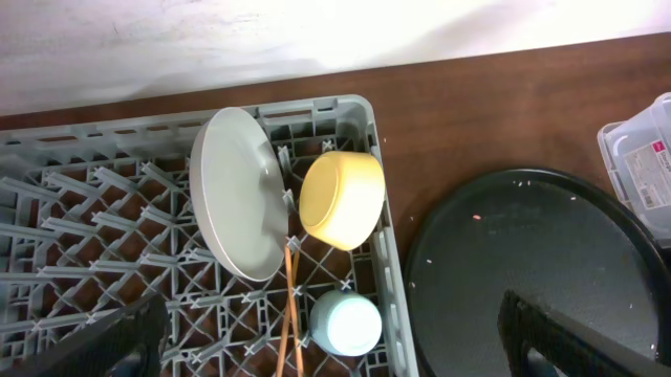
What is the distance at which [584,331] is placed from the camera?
0.068 meters

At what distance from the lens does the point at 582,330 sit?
0.068 metres

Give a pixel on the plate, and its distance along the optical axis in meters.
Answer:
[236, 194], 0.384 meters

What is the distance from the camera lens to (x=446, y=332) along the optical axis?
1.424 ft

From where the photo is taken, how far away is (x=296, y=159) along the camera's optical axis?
1.585ft

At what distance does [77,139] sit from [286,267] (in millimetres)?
311

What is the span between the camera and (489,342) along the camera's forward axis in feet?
1.420

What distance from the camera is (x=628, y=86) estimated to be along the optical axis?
545 millimetres

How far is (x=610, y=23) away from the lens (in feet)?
1.735

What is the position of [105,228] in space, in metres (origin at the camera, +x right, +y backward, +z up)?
(-0.312, -0.456, -0.053)

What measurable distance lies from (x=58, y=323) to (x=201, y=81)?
1.199 ft

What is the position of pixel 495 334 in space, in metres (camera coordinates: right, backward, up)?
(0.205, -0.436, -0.187)

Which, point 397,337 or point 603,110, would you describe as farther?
point 603,110

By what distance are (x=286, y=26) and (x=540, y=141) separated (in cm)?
40.6

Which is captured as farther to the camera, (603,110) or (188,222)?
(603,110)

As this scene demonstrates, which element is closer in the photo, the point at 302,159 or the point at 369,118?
the point at 369,118

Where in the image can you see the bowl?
(341,199)

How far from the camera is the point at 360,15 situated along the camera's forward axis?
431 mm

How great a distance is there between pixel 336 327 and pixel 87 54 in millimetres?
444
